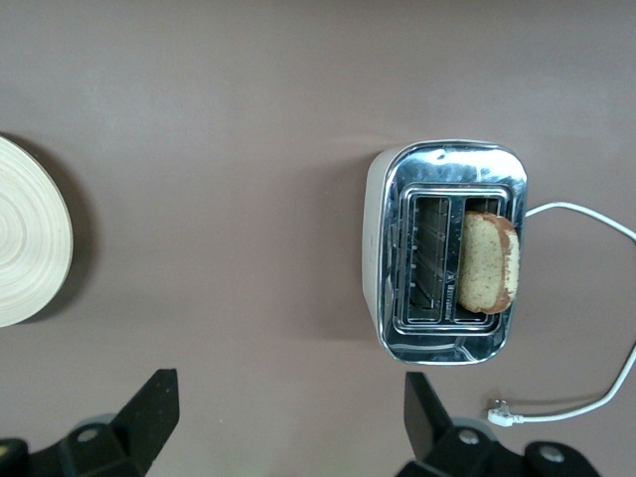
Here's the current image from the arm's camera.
What planar nudge makes the fingers point straight at the toaster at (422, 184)? Answer in a sentence.
=> The planar move that aligns the end effector with the toaster is 11.8cm right and 9.0cm up.
Along the approach direction, how far must the gripper still advance to reach the bread? Answer in a sentence.
=> Moving straight along its axis, the tool tip reaches the level of the bread after 22.3cm.
Is the bread left or right of the gripper, and by how much? Answer in a sentence.
=> Compared with the fingertips, the bread sits off to the side by 18.3cm right.
how much further does the gripper need to advance to be level with the toaster
Answer in a sentence.
=> The fingertips would come level with the toaster after a forward move of 24.2cm.
